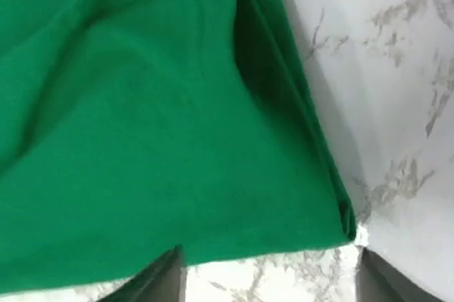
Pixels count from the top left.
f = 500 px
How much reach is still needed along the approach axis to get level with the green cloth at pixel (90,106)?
About 0.085 m along the axis.
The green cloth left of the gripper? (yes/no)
yes
